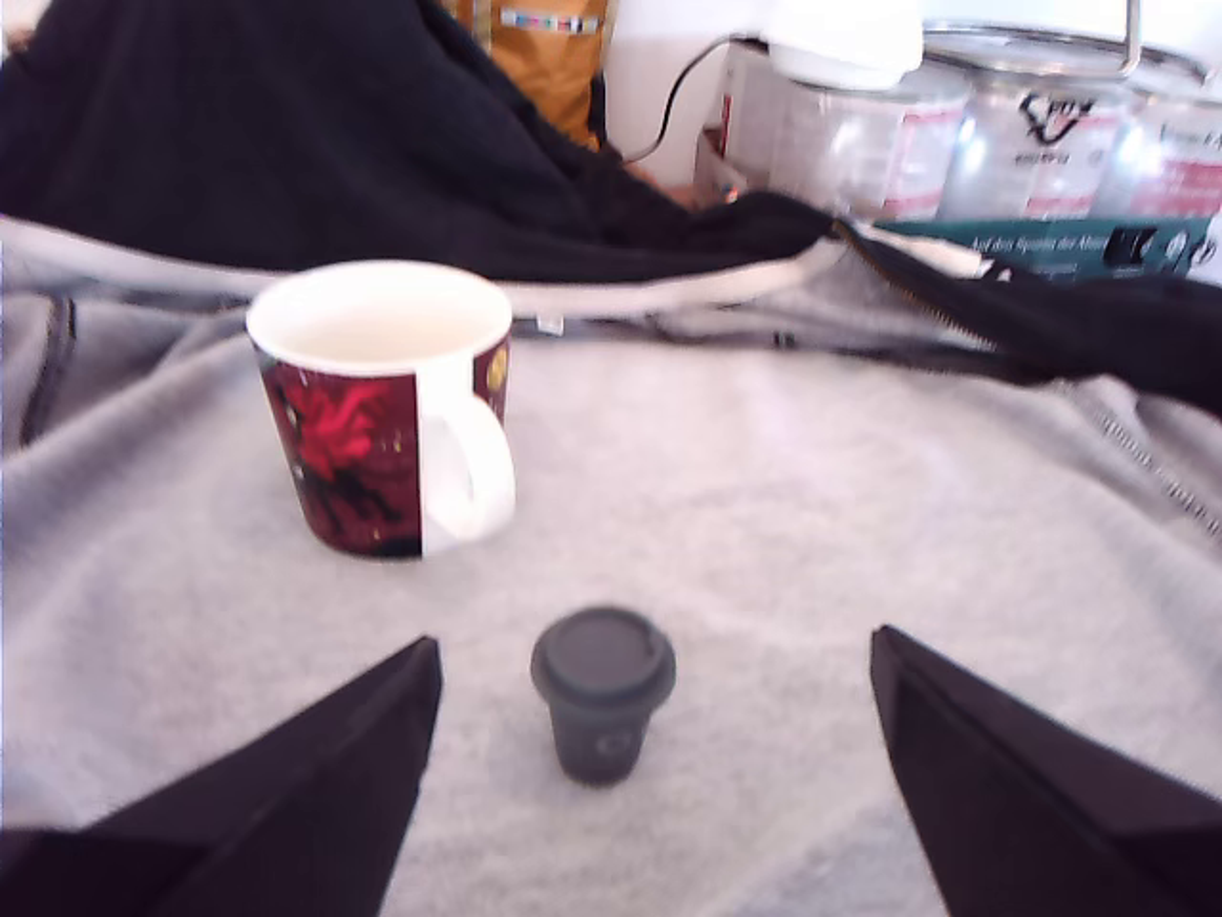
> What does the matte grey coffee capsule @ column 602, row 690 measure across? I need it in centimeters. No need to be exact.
3
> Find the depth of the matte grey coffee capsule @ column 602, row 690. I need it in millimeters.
213
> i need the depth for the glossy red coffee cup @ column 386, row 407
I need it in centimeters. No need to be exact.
24
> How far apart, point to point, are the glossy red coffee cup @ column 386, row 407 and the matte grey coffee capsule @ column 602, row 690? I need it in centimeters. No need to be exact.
10
